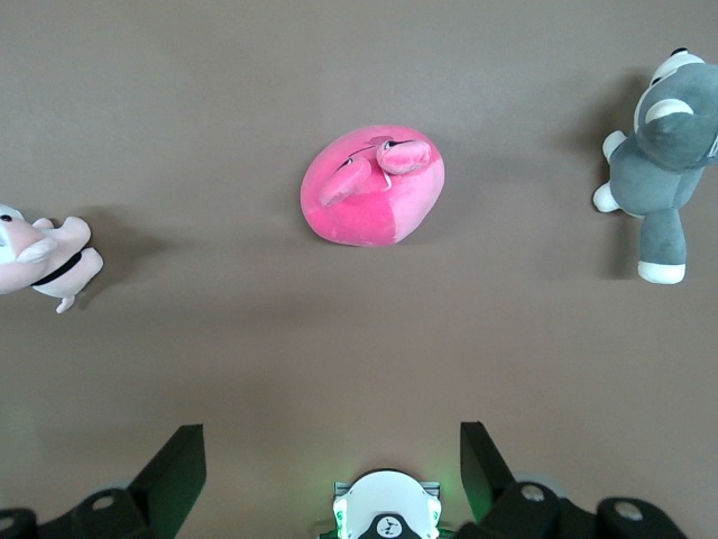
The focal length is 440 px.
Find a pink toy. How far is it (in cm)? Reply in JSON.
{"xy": [376, 191], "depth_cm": 48.9}
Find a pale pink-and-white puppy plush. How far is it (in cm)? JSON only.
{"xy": [34, 256], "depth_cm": 52.6}
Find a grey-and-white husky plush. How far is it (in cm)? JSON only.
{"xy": [662, 157], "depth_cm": 50.5}
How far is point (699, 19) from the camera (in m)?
0.572
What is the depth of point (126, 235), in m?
0.660
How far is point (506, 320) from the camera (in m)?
0.680
